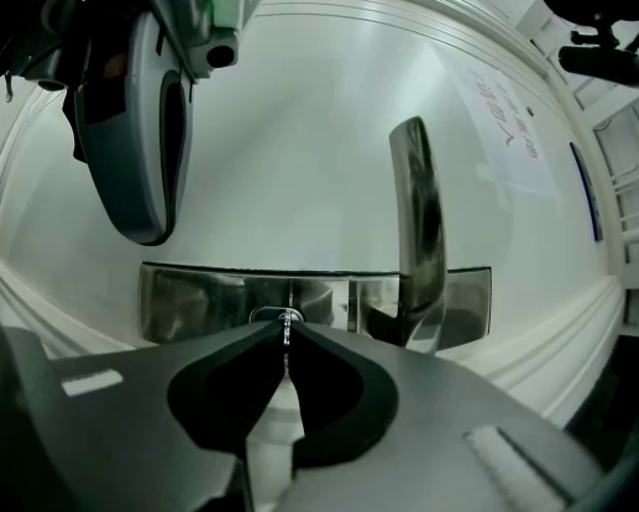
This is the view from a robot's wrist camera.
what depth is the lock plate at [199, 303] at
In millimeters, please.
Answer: The depth is 136 millimeters.
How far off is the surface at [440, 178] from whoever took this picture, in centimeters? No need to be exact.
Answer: About 17 centimeters.
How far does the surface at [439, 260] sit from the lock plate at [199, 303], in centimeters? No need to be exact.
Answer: Best guess: 17 centimeters.
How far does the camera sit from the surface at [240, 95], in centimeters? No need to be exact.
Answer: Maybe 15 centimeters.
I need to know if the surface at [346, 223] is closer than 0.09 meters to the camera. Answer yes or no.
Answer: no
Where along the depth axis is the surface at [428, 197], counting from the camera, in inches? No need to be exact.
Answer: The camera is 3 inches from the surface at [428, 197].
